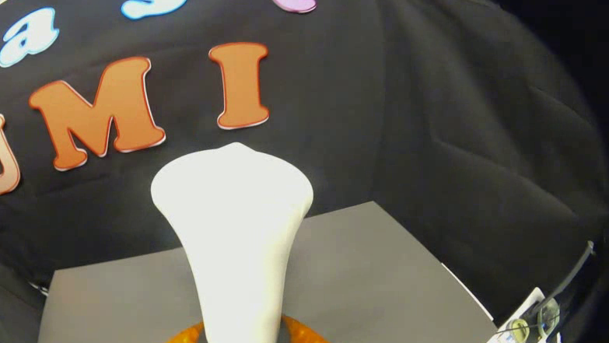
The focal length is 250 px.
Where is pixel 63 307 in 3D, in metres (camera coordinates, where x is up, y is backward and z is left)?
(-0.192, -0.170, 0.310)

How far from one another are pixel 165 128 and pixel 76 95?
0.331 m

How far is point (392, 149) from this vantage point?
1.090 m

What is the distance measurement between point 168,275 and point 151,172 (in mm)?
605

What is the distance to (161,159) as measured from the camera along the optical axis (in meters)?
0.754

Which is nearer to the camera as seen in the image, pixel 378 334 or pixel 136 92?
pixel 378 334

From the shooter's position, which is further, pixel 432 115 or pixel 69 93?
pixel 432 115

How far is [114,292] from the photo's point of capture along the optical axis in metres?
0.223

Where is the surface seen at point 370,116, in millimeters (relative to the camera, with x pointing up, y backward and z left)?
(284, -1077, -297)

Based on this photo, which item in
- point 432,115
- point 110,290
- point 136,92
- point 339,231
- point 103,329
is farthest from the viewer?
point 432,115

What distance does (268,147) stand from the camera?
945 mm

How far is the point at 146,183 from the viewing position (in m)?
0.753

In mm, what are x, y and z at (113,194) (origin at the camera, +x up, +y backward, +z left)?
(-64, -700, 654)

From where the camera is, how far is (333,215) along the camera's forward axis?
446 millimetres

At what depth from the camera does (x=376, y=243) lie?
382 millimetres

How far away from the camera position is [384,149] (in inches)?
44.25

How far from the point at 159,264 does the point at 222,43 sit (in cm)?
75.6

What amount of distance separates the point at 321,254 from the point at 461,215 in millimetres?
807

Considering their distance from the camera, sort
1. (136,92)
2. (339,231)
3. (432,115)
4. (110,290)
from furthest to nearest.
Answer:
(432,115), (136,92), (339,231), (110,290)

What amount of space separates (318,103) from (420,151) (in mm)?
459

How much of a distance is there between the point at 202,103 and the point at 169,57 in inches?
8.42

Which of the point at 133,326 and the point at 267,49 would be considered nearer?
the point at 133,326

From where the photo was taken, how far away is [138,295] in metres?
0.230
